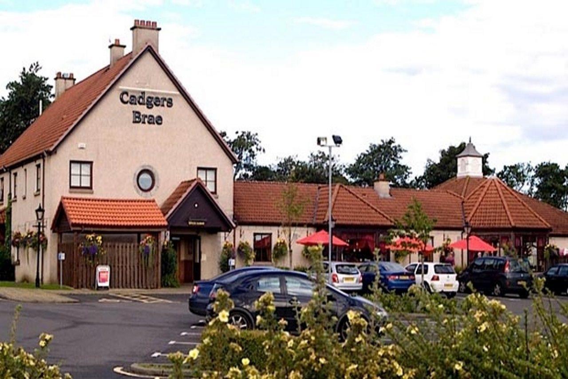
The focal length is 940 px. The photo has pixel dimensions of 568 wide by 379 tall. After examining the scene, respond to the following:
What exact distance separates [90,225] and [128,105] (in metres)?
6.34

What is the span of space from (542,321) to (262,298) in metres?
2.34

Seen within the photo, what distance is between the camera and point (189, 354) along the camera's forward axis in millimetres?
5785

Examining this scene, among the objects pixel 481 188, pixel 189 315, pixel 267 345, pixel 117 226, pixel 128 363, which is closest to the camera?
pixel 267 345

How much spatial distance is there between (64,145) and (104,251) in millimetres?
5547

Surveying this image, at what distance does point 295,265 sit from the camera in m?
47.2

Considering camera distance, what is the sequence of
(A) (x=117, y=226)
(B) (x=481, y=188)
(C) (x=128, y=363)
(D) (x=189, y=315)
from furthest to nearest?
(B) (x=481, y=188) > (A) (x=117, y=226) > (D) (x=189, y=315) > (C) (x=128, y=363)

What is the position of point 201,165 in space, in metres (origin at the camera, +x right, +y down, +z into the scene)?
(-3.93, -1.17, 44.78)

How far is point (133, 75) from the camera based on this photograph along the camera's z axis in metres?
42.7

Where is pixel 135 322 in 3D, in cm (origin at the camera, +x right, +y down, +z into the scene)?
(-385, 345, 2428)

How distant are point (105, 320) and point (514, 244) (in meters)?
29.5

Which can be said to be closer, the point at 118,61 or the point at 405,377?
the point at 405,377

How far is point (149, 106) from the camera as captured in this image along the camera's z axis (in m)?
43.1

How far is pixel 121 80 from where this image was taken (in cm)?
4247

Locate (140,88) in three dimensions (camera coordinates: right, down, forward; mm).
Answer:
(-6541, -4624, 42844)

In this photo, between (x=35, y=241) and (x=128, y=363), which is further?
(x=35, y=241)

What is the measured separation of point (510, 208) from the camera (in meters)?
52.2

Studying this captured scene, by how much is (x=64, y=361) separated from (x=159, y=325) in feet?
24.2

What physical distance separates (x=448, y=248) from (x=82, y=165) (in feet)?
66.6

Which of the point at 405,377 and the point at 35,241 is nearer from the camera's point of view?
the point at 405,377

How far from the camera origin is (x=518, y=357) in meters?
6.42

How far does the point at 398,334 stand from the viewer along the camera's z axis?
23.4 feet

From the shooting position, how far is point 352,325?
21.5 ft
